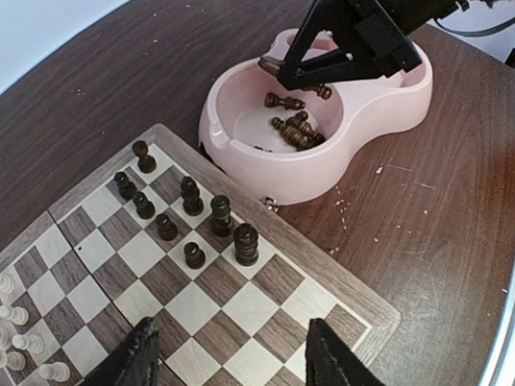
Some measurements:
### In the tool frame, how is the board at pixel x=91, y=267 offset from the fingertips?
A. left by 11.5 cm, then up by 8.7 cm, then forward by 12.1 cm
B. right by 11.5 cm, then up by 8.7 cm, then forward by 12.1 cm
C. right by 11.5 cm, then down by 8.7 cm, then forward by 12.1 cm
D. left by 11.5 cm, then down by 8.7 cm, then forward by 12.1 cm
D

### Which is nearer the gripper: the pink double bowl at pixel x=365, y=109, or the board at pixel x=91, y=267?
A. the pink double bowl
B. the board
B

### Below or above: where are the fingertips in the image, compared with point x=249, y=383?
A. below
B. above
B

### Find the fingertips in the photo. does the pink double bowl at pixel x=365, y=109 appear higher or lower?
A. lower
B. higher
B

